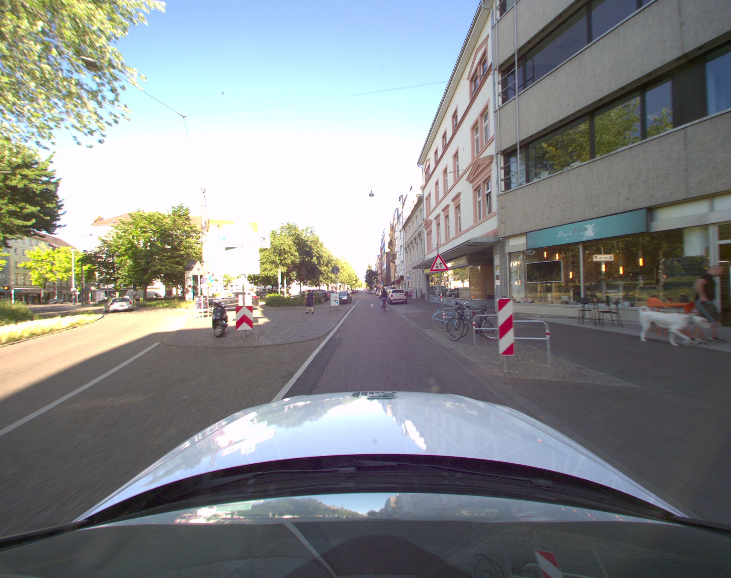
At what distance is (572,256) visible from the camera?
12669 mm

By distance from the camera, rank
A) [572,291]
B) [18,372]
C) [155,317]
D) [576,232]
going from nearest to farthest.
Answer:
[18,372]
[576,232]
[572,291]
[155,317]

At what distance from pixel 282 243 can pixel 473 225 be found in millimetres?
20006

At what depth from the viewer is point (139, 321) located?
16344 mm

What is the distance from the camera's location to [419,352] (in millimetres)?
6759

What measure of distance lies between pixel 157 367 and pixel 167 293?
2240 inches

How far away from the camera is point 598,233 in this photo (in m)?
9.32

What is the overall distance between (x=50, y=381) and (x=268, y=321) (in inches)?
342

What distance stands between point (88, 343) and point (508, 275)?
16251mm

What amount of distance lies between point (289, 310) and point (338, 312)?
5516mm

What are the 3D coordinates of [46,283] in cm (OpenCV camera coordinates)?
(-8614, -102, 7258)

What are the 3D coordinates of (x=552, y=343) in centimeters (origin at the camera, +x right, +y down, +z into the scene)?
(455, 138, 683)

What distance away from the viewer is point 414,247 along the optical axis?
37962mm

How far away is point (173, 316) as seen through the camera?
19082mm

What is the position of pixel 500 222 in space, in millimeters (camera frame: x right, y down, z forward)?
(6043, -2973, 12709)

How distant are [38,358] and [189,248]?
31.6m

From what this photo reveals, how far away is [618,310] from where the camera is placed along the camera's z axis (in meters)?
8.06

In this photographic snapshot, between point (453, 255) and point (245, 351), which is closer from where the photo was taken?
point (245, 351)

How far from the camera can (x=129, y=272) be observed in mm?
39113

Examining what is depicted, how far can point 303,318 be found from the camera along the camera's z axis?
1497 cm

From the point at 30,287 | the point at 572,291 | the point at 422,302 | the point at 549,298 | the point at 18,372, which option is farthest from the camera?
the point at 30,287

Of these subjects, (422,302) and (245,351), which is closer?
(245,351)

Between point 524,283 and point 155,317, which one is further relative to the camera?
point 155,317
